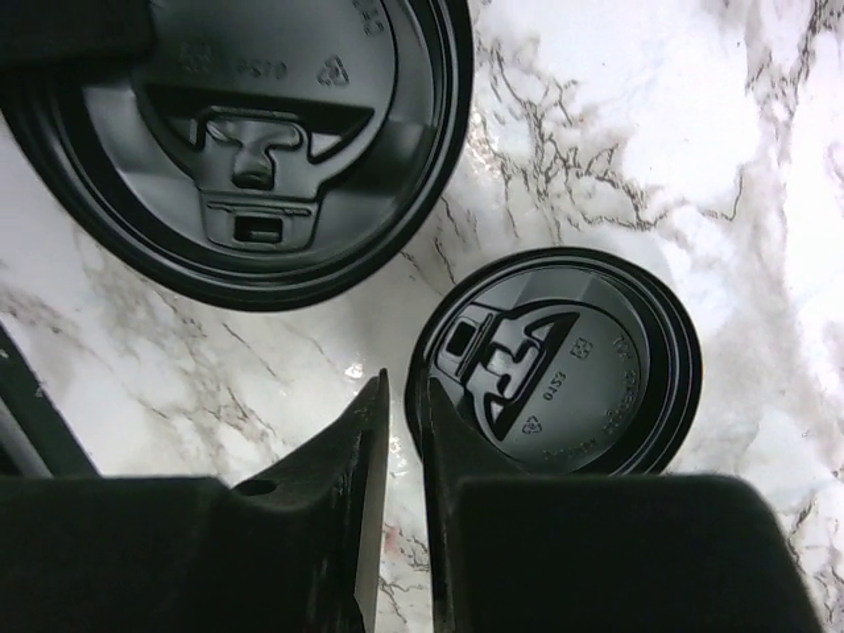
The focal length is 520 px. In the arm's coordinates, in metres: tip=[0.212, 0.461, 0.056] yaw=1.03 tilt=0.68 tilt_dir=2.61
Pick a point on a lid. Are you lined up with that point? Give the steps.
Lid: at (561, 350)
Going straight down, the gripper lands at: (409, 354)
Gap right in the image ≈ 0.053 m
Gap up in the image ≈ 0.004 m
Image right, in the arm's axes = (cos(yaw), sin(yaw)) = (cos(1.03), sin(1.03)) = (0.515, 0.857)
Image up, in the arm's axes = (-sin(yaw), cos(yaw)) = (-0.857, 0.515)
Move = gap right × image right + gap up × image up = 0.053 × (0.515, 0.857) + 0.004 × (-0.857, 0.515) = (0.024, 0.047) m
Target = tip + move = (0.212, 0.461) + (0.024, 0.047) = (0.236, 0.508) m
Length of the move = √(0.024² + 0.047²) = 0.053 m
Lined up (within 0.02 m)? 0.053 ≥ 0.02, so no
